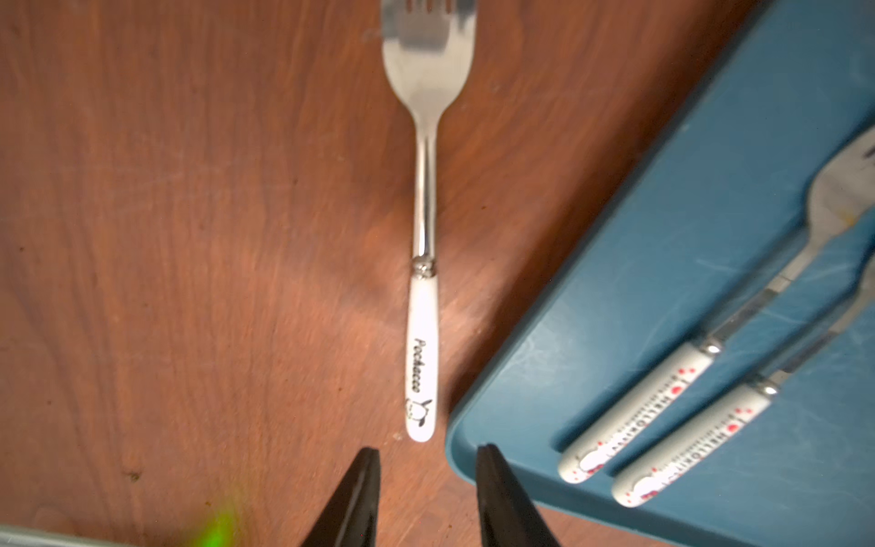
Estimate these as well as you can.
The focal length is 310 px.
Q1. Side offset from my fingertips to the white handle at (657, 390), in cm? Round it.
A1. I'd say 9 cm to the right.

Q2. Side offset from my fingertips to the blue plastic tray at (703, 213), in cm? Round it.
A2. I'd say 9 cm to the right.

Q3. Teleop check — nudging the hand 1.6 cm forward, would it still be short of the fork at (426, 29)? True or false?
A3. True

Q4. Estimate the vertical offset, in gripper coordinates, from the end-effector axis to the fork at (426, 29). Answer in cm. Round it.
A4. Go 10 cm up.

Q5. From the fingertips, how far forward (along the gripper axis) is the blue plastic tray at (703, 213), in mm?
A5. About 32 mm.

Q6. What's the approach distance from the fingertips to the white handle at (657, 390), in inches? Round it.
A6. 1 in.

